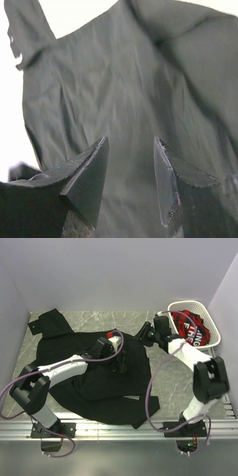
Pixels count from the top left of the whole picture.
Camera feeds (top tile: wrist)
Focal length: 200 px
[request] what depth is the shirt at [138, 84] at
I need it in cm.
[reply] 31.5
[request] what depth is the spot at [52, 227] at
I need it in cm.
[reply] 6.5
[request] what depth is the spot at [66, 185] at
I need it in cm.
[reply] 7.0
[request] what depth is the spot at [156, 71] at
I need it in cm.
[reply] 28.5
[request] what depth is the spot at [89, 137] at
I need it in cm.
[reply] 43.9
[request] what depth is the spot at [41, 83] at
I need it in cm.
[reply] 56.3
